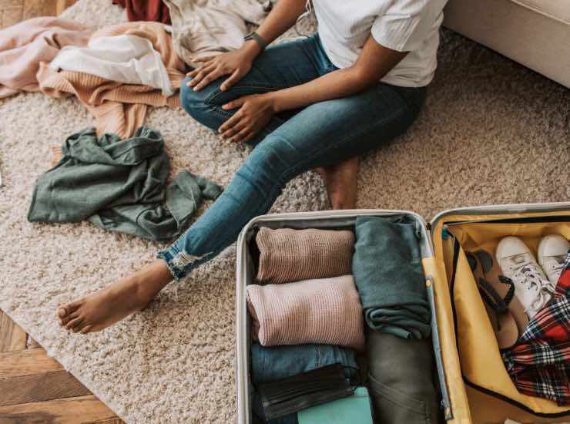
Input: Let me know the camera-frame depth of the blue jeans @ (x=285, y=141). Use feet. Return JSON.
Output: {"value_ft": 6}
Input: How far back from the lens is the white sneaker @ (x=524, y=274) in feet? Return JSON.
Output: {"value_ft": 6}
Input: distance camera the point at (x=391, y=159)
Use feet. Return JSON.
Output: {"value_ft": 7}
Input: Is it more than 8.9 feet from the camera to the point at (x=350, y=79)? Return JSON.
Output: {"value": false}
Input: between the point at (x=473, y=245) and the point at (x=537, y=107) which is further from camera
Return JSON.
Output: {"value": "point at (x=537, y=107)"}
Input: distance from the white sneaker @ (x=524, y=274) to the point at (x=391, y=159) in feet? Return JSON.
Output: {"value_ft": 2}
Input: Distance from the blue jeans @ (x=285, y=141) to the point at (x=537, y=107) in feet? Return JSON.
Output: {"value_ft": 3}
